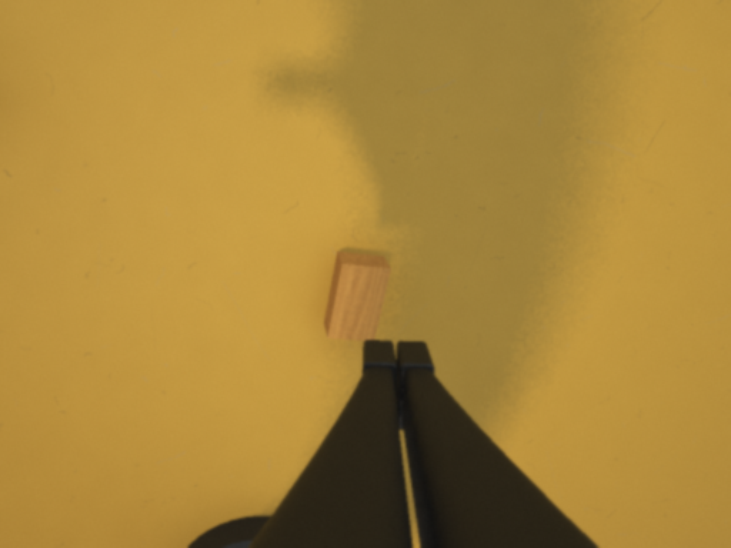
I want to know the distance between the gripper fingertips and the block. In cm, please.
Approximately 9.5 cm
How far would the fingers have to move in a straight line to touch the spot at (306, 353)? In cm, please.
Approximately 12.5 cm
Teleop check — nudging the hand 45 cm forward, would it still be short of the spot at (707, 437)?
Nope
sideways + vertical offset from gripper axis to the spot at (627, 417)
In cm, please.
Right 16.2 cm; down 9.6 cm
